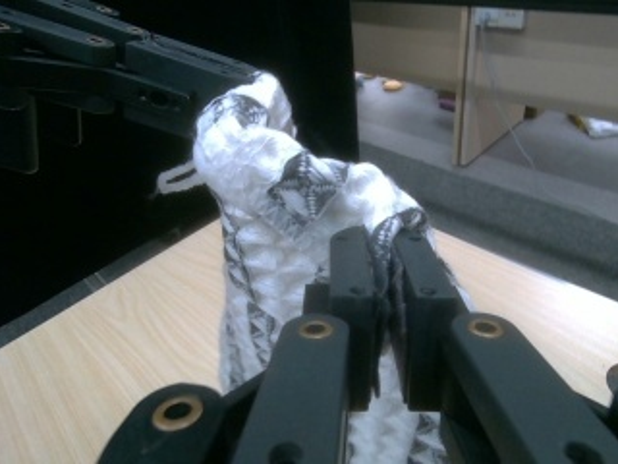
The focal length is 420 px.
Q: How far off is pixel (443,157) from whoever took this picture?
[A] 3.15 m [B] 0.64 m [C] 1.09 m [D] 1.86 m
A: D
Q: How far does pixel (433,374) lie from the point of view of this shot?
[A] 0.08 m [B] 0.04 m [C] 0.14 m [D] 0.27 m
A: A
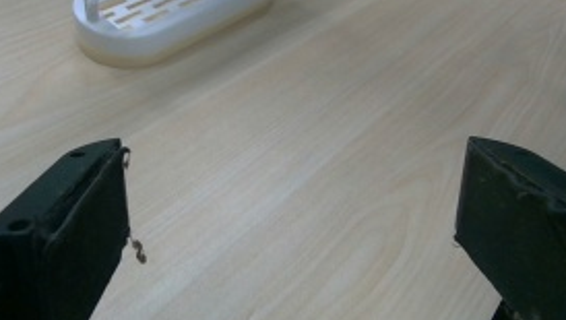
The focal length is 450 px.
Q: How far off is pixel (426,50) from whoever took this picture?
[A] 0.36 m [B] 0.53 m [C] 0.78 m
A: A
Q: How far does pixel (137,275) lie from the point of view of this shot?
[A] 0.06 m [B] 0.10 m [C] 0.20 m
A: C
